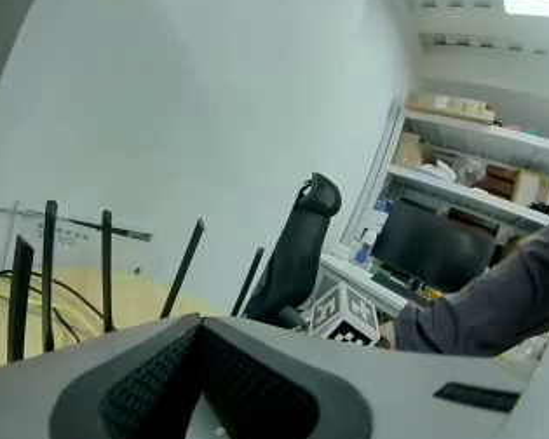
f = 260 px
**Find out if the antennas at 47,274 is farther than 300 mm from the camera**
no

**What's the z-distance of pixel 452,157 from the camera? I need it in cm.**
212.7 cm

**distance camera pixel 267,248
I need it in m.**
0.971 m

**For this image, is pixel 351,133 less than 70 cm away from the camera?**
no

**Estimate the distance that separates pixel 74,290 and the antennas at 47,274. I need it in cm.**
26.5 cm

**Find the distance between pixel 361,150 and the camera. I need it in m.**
1.811 m

